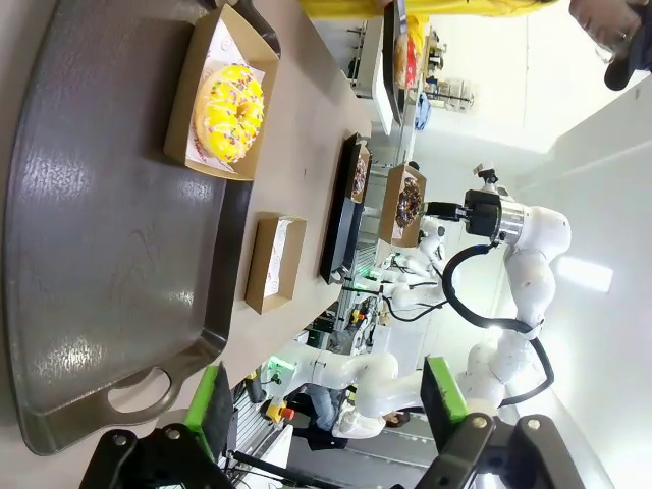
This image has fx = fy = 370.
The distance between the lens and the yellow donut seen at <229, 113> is three hundred eight millimetres.
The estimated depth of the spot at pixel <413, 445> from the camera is three thousand eight hundred twenty-six millimetres.
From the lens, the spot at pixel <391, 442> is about three thousand eight hundred fifty-seven millimetres away.
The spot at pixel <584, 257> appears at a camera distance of two thousand six hundred forty millimetres.
